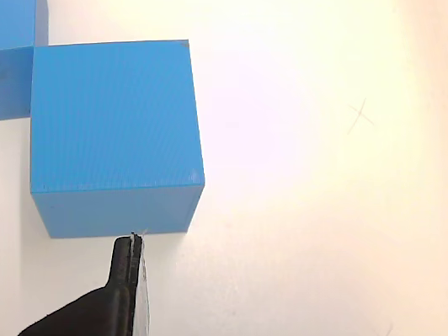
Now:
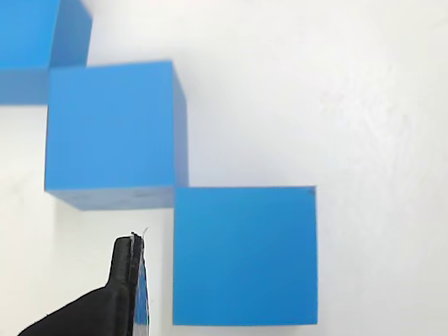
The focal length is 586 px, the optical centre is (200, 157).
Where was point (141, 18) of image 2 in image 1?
out of view
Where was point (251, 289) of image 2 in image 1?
[125, 135]
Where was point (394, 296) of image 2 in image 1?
[294, 196]
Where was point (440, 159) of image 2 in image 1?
[325, 58]
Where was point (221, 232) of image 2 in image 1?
[88, 77]
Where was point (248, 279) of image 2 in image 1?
[120, 124]
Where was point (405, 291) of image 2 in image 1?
[306, 192]
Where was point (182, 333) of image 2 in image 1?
[44, 247]
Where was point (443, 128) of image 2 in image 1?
[324, 30]
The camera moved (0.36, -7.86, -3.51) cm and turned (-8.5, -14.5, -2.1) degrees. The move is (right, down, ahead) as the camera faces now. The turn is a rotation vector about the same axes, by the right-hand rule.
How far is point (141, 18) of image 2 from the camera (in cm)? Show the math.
Same point in image 1: out of view, so can't triangulate
Estimated depth: about 28.7 cm
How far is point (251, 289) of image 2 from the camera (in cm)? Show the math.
Same point in image 1: (125, 135)
Lens distortion: small
Corrected for the turn = (125, 135) rotated by (8.5, 14.5, 2.1) degrees = (277, 46)
Shift in y = 46 - 289 = -243 px
Pixels from centre = 46 - 157 = -111 px
Depth = (focal length * move down - pixels from centre * move ahead) / shift = (586 * (-7.86) - (-111) * (-3.51)) / (-243) = (-4605.96 - 389.61) / (-243) = -4995.57 / (-243) = 20.6 cm
